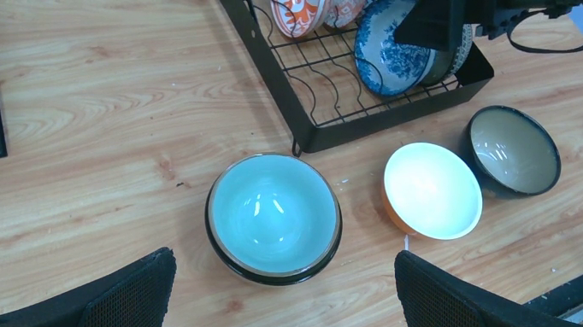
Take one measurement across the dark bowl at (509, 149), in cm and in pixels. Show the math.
Physical size ~ 12.1 cm
Edge pixels: (481, 109), (536, 193)
Size in the image = sqrt((536 - 481)**2 + (193 - 109)**2) = 100 px
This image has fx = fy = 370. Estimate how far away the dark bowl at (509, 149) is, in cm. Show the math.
Distance from the camera = focal length * physical size / size in the image = 370 * 12.1 / 100 = 44.8 cm
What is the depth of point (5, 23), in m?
0.441
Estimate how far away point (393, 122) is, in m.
0.463
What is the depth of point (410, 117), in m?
0.475
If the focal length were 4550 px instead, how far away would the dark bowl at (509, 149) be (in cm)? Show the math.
Distance from the camera = focal length * physical size / size in the image = 4550 * 12.1 / 100 = 550.5 cm
